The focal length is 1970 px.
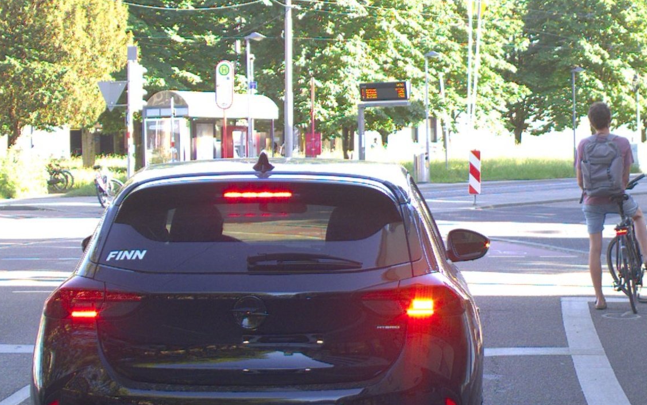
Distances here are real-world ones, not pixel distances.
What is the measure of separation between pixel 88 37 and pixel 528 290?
45.6 m

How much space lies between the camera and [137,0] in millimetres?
64646

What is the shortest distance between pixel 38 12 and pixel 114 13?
243 cm

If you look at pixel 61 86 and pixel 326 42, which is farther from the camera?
pixel 326 42

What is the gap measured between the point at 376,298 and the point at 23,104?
58913 millimetres

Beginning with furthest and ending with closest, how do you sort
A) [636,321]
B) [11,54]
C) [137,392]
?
[11,54]
[636,321]
[137,392]

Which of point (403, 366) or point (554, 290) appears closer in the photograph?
point (403, 366)

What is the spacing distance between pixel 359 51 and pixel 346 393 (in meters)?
68.8

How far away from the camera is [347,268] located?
7030mm

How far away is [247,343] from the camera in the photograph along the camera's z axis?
7002 millimetres

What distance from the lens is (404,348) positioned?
700 centimetres

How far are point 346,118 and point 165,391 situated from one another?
69160 mm

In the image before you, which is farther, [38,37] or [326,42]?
[326,42]

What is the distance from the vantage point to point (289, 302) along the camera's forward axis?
6957 mm

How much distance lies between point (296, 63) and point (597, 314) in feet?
193

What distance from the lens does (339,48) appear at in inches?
3003

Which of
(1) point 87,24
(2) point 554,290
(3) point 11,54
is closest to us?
(2) point 554,290

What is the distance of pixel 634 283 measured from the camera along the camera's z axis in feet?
60.5

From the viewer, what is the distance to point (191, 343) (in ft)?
23.0

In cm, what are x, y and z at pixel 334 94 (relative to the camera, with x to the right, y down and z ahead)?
(42, -417, 7649)

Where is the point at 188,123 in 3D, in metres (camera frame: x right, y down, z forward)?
(-4.08, -2.35, 59.40)

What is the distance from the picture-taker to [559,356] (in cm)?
1405

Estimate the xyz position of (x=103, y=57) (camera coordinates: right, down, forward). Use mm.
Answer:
(-7062, -4637, 63411)
